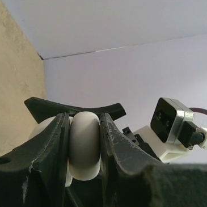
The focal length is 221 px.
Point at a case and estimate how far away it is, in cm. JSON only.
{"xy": [83, 147], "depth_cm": 13.5}
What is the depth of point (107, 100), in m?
0.830
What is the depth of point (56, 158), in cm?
9.4
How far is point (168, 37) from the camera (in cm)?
88.7
